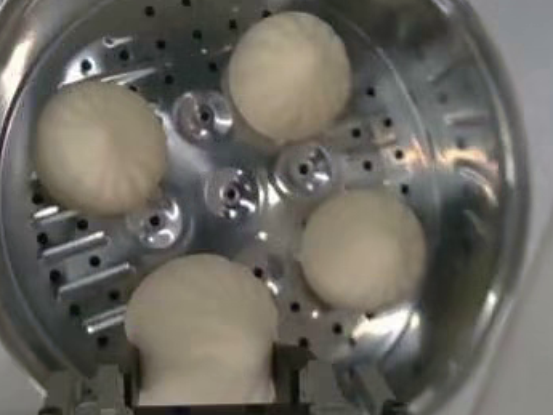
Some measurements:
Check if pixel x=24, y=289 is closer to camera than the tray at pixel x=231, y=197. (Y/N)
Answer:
Y
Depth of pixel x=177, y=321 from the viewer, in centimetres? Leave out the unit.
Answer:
22.5
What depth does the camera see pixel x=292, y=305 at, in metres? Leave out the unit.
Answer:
0.341
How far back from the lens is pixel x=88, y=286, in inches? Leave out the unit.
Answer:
11.9
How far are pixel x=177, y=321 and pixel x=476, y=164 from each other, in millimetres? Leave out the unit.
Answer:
204
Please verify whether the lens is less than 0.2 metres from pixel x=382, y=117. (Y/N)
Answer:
N
